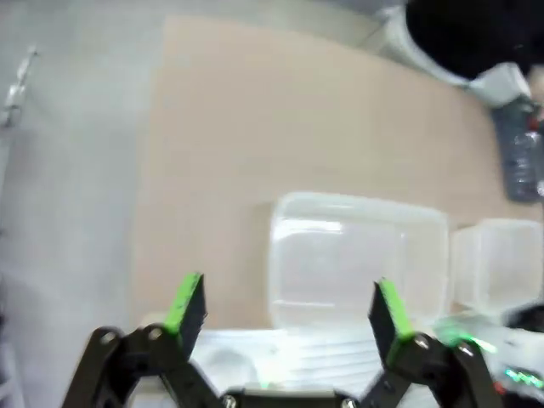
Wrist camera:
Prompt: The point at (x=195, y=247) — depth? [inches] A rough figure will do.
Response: That's 19 inches.

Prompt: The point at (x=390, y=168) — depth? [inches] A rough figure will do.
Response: That's 24 inches.

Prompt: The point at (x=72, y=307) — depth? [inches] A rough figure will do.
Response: That's 43 inches.

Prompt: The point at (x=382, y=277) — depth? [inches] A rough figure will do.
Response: That's 22 inches.

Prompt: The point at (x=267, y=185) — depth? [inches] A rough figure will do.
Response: That's 21 inches.

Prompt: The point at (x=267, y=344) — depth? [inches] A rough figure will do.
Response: That's 21 inches.

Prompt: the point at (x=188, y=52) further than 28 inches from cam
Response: Nope

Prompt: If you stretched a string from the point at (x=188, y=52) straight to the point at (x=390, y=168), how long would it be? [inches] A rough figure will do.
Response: Just about 18 inches.

